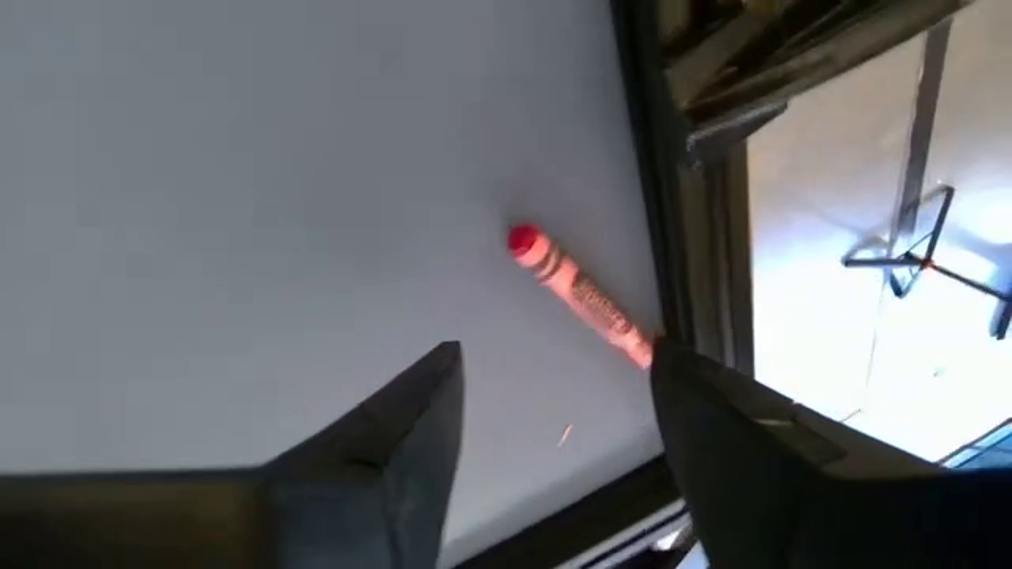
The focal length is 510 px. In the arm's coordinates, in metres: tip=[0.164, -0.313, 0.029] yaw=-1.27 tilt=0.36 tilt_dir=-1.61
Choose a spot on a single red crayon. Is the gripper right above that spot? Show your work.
Single red crayon: pixel (577, 293)
Spot straight below the gripper: (500, 292)
Error right in the image ≈ 0.022 m
Error up in the image ≈ -0.001 m
Image right, in the arm's axes = (cos(yaw), sin(yaw)) = (cos(-1.27), sin(-1.27)) = (0.296, -0.955)
Image up, in the arm's axes = (-sin(yaw), cos(yaw)) = (0.955, 0.296)
Move = error right × image right + error up × image up = 0.022 × (0.296, -0.955) + (-0.001) × (0.955, 0.296) = (0.006, -0.021) m
Goal = tip + move = (0.164, -0.313) + (0.006, -0.021) = (0.170, -0.334) m
Length of the move = √(0.006² + (-0.021)²) = 0.022 m
Lined up (within 0.02 m)? 0.022 ≥ 0.02, so no
